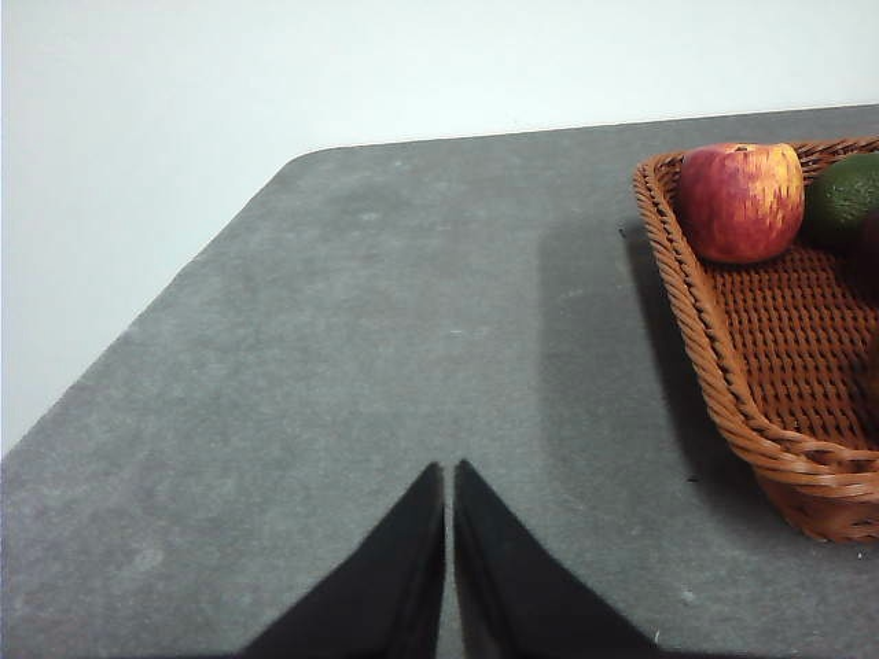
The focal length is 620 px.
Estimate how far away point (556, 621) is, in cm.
7.2
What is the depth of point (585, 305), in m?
0.387
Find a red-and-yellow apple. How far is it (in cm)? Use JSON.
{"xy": [739, 191], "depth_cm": 34.6}
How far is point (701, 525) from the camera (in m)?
0.245
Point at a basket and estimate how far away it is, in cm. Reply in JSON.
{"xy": [776, 332], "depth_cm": 32.2}
